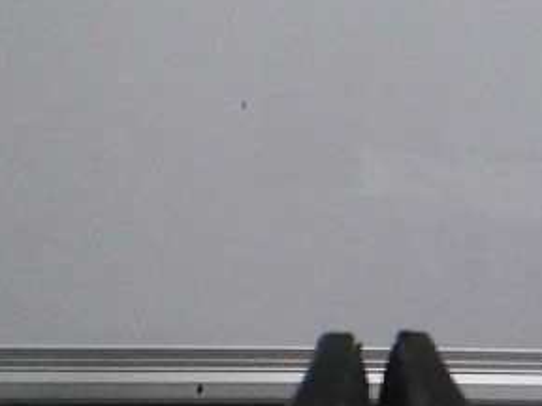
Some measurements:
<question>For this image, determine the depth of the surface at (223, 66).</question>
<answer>Looks like 0.266 meters.</answer>
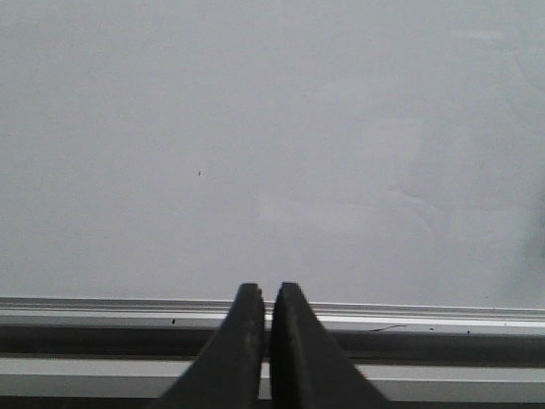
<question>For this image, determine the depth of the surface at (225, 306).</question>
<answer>Looks like 0.304 meters.</answer>
